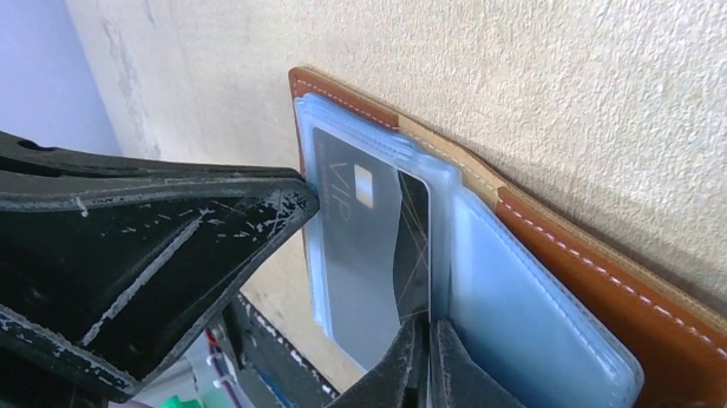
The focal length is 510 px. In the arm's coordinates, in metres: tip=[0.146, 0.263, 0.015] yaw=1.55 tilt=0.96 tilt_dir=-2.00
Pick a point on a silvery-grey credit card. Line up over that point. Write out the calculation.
Silvery-grey credit card: at (375, 199)
Spot straight below the gripper: (446, 318)
Error right in the image: about -0.020 m
Error up in the image: about 0.035 m
Image right, in the arm's axes = (cos(yaw), sin(yaw)) = (cos(1.55), sin(1.55)) = (0.021, 1.000)
Image up, in the arm's axes = (-sin(yaw), cos(yaw)) = (-1.000, 0.021)
Move = error right * image right + error up * image up = -0.020 * (0.021, 1.000) + 0.035 * (-1.000, 0.021) = (-0.035, -0.019) m
New position = tip + move = (0.146, 0.263) + (-0.035, -0.019) = (0.111, 0.244) m
Length of the move = sqrt((-0.035)^2 + (-0.019)^2) = 0.040 m
Lined up before the move (within 0.02 m)? 0.040 >= 0.02, so no
